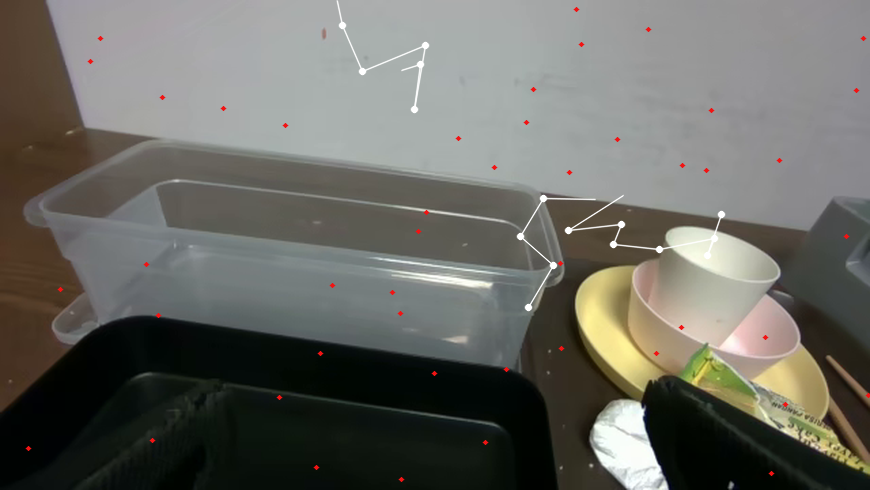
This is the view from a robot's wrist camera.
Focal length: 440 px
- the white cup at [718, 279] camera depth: 297mm
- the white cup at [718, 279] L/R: right
